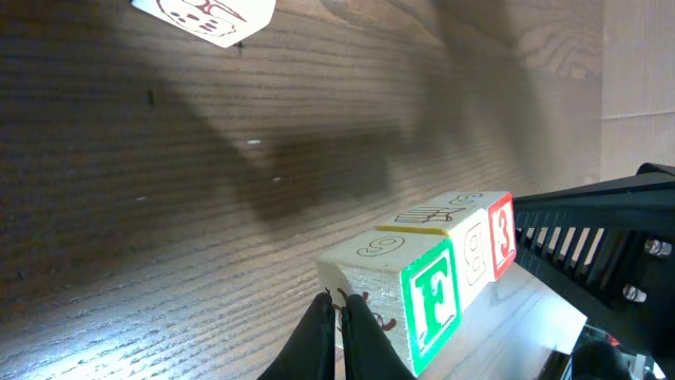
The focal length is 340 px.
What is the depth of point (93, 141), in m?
0.096
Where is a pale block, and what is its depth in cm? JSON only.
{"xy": [392, 267], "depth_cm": 8.7}
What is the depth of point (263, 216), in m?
0.136
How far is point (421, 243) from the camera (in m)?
0.099
